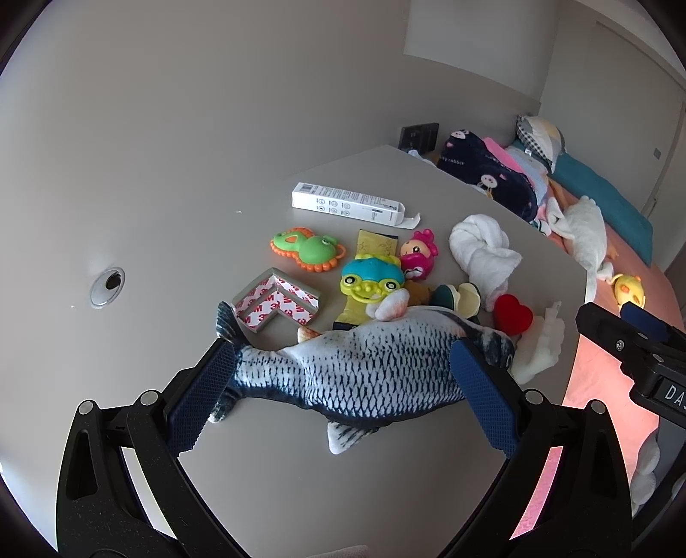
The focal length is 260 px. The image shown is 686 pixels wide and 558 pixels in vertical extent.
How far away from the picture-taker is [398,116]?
501mm

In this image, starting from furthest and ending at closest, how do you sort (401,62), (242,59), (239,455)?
(401,62)
(242,59)
(239,455)

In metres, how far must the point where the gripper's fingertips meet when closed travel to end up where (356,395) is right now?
0.055

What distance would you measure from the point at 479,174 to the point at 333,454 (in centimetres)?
65.5

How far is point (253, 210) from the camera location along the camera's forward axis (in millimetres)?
342

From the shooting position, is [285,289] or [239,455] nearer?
[239,455]

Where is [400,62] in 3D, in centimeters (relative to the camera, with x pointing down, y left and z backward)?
(-41.4, -11.1, -39.2)

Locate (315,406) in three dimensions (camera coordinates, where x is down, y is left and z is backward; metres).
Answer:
(0.093, 0.020, -0.169)

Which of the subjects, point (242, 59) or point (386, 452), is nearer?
point (386, 452)

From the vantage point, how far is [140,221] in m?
0.269

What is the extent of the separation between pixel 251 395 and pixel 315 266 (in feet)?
0.448

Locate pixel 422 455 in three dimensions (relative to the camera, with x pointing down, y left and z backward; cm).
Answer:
(14.2, -6.1, -16.5)

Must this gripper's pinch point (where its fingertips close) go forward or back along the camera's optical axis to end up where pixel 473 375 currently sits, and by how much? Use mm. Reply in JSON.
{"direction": "back", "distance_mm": 44}

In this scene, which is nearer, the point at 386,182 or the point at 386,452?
the point at 386,452

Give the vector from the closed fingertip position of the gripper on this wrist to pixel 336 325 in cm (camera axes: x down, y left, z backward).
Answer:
(1.0, 0.7, -9.4)

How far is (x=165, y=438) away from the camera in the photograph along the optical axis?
0.052m

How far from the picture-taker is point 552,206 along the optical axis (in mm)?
816

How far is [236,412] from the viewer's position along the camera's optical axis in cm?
17.5

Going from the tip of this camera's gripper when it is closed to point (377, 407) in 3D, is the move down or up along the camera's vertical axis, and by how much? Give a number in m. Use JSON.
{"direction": "down", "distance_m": 0.054}

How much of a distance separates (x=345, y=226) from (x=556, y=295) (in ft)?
1.028

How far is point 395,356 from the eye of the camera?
0.170m

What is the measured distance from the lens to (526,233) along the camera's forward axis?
37.1cm

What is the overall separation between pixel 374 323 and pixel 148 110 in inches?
12.79

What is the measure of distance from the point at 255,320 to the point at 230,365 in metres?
0.120

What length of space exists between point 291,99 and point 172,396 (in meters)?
0.386

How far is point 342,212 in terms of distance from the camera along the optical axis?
337 millimetres

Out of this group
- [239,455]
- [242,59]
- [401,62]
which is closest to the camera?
[239,455]
